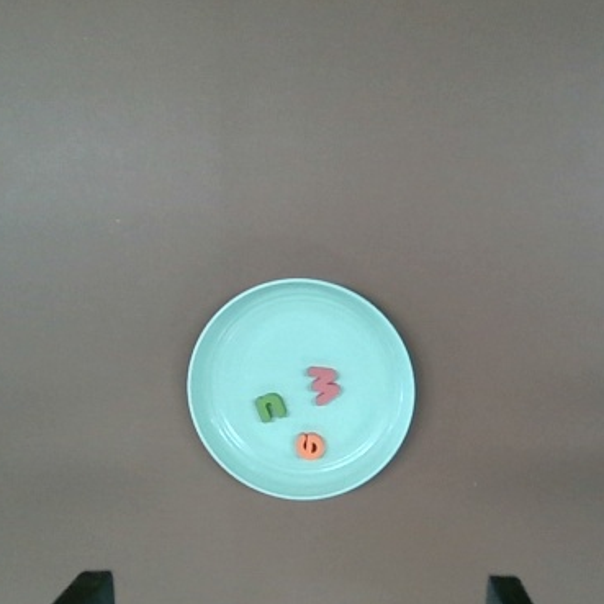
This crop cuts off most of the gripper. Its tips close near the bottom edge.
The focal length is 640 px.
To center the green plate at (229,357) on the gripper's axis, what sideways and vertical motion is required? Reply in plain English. Slide 90 mm left and 15 mm up.
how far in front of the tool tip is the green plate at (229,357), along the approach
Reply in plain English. 406 mm in the pointing direction.
